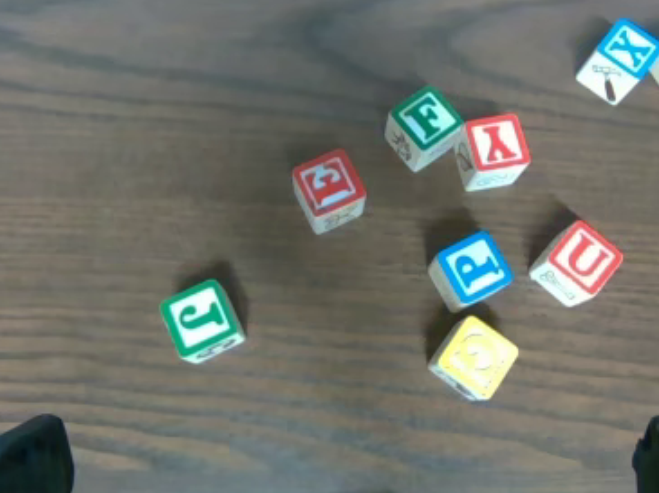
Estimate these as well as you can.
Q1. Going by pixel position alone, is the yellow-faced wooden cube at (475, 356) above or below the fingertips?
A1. above

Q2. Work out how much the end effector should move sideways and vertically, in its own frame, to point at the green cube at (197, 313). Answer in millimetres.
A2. 73 to the left and 83 down

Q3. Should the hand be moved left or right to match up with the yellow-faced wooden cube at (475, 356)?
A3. right

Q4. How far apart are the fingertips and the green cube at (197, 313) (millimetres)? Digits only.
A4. 201

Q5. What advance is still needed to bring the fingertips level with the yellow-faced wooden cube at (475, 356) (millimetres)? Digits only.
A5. 159

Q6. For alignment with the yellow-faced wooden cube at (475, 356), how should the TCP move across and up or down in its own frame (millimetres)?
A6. 61 to the right and 102 down

